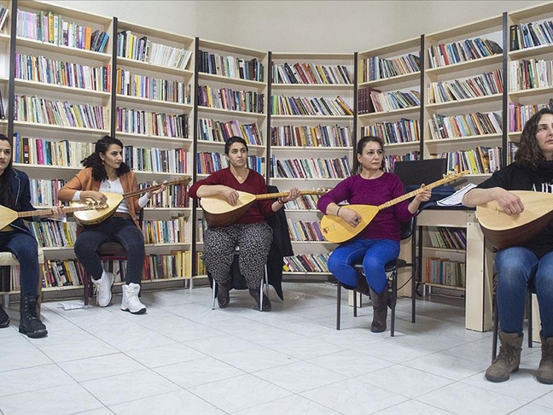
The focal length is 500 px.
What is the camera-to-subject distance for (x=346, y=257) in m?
2.72

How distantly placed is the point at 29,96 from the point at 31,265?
1.56 m

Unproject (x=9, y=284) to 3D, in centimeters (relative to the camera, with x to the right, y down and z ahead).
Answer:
(-181, 52, 343)

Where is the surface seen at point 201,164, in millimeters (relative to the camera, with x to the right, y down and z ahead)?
(-663, -384, 4440)

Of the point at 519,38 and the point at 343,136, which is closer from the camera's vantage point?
the point at 519,38

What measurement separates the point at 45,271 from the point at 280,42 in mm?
3072

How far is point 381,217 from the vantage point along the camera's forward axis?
9.43ft

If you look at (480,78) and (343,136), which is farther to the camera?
(343,136)

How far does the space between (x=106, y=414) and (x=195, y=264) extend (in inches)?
106

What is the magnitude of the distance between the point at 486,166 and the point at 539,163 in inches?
65.3

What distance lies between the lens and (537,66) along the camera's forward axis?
3.55 m

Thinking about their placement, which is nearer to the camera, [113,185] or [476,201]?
[476,201]

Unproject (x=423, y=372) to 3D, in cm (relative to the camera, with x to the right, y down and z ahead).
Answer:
(61, 68, 203)

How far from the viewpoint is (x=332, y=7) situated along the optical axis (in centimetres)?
495

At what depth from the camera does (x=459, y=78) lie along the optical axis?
4.20 metres

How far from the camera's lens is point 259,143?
472 cm

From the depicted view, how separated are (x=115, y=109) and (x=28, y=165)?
0.78 meters

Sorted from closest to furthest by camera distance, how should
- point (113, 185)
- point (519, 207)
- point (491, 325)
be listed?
1. point (519, 207)
2. point (491, 325)
3. point (113, 185)

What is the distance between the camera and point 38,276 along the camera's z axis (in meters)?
2.85

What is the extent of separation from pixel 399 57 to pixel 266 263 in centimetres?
241

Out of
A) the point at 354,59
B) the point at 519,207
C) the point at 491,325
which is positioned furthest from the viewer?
the point at 354,59

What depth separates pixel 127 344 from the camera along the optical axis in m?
2.47

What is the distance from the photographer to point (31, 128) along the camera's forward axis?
3803 mm
